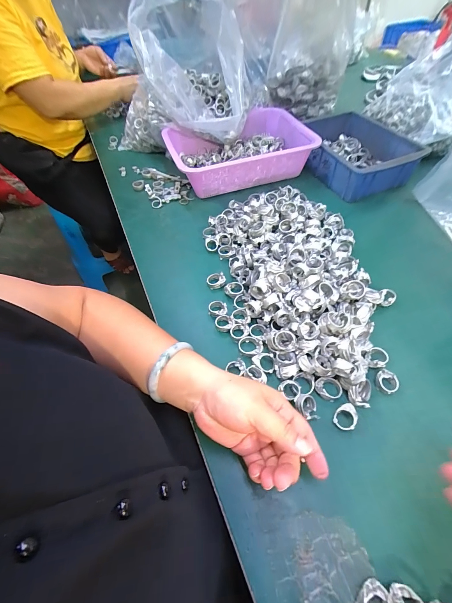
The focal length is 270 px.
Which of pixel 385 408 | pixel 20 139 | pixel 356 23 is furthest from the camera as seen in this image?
pixel 356 23

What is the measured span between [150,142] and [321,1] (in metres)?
0.473

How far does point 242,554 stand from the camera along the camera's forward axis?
0.796ft

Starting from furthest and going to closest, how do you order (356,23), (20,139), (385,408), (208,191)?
(356,23) → (20,139) → (208,191) → (385,408)

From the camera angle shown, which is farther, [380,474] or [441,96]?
[441,96]

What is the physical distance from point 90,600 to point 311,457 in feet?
0.611

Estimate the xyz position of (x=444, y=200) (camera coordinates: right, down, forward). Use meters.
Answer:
(0.415, -0.192, 0.509)

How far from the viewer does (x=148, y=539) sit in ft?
0.560

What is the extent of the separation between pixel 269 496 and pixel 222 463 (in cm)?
5.5

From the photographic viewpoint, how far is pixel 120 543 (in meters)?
0.153

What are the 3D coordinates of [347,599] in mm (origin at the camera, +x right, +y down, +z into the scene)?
(102, 249, 224)

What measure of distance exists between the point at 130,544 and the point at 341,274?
0.365 metres

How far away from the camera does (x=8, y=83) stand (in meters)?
0.654

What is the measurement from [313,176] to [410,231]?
234mm

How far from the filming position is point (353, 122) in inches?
25.18

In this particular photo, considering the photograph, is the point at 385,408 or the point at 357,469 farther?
the point at 385,408

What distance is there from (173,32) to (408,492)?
0.958 metres

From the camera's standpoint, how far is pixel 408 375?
0.335 m

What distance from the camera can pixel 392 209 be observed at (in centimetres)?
53.9

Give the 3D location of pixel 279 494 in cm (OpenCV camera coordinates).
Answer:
(5.3, 19.3, 26.8)

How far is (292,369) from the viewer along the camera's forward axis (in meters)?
0.320

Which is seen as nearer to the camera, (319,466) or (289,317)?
(319,466)

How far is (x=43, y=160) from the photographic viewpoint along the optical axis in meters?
0.816
